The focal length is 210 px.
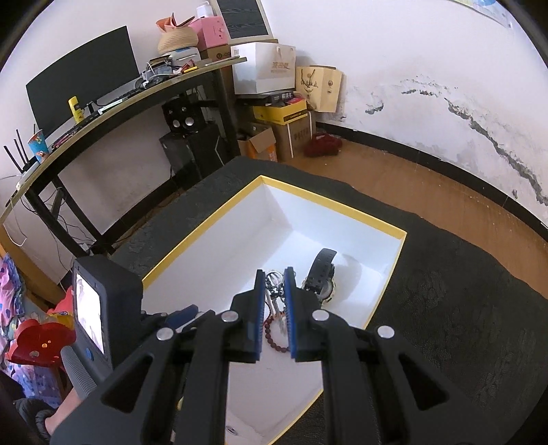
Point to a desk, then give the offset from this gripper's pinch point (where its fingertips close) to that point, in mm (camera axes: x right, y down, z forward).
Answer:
(132, 101), offset (-476, -445, 360)

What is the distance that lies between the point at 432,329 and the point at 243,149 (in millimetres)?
1155

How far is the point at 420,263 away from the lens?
30.0 cm

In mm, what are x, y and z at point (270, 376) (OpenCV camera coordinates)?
(-7, 201, 226)

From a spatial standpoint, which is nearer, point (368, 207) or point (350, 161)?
point (368, 207)

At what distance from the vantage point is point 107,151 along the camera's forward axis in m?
0.86

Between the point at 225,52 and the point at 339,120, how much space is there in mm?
982

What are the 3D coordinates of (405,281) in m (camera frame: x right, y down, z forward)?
(0.211, 0.092, 0.287)

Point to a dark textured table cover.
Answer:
[462, 308]

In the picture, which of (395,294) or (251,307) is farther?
(395,294)

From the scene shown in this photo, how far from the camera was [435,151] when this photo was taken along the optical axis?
41.67 inches

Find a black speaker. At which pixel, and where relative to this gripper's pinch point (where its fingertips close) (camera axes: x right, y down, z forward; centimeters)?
(182,116), offset (-47.8, -58.6, 76.8)

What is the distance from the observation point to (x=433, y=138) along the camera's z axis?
1.02 meters

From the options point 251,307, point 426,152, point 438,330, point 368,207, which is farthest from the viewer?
point 426,152

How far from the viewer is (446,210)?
914 millimetres

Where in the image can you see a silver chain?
(274, 291)

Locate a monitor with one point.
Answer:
(82, 89)

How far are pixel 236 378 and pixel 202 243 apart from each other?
0.20 metres

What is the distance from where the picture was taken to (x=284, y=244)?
1.219 ft

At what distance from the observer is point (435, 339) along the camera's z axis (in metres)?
0.21

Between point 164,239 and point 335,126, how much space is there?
153.0cm

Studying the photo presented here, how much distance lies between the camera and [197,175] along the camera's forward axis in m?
1.07
